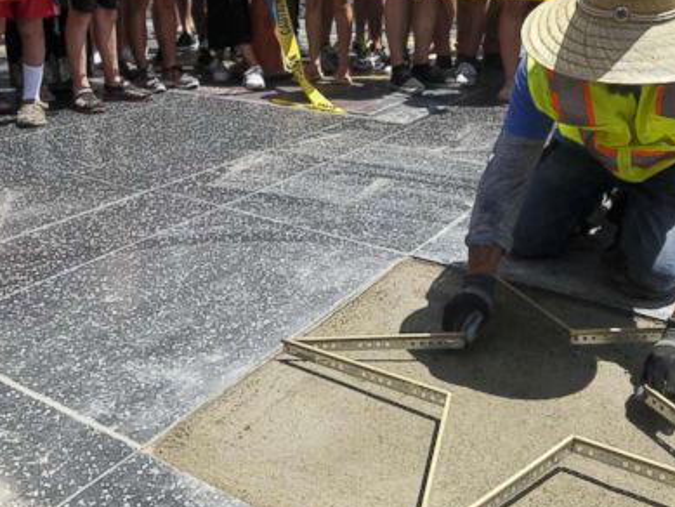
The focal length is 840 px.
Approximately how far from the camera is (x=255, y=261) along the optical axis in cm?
299

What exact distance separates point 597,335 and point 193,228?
1.58 m

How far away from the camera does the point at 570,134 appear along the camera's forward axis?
2.83 metres

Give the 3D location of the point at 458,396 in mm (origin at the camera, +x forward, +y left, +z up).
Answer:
(2210, -314, -361)

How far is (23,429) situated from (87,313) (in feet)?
1.96

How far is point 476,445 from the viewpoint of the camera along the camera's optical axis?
2.03 m

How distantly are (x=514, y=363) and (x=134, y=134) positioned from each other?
2.87 m

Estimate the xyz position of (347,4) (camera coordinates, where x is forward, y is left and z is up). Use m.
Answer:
(5.72, -0.07, 1.76)

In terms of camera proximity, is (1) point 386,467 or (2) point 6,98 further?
(2) point 6,98

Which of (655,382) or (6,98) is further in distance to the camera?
(6,98)

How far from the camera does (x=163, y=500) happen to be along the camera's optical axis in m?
1.84

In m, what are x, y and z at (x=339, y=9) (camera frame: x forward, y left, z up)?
(5.69, -0.01, 1.71)

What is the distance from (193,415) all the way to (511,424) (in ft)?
2.56

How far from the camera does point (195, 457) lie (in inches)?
77.7

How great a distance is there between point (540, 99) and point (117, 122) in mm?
3043

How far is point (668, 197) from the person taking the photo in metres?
2.79

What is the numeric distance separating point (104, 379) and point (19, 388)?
211mm

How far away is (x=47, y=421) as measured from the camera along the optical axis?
209cm

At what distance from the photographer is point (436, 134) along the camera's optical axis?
4.67 meters

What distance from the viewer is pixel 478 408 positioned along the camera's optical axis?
2.17 m

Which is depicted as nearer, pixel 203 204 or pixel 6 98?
pixel 203 204

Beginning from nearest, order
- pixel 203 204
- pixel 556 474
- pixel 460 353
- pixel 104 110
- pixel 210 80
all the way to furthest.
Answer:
pixel 556 474 < pixel 460 353 < pixel 203 204 < pixel 104 110 < pixel 210 80

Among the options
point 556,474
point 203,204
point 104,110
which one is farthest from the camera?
point 104,110
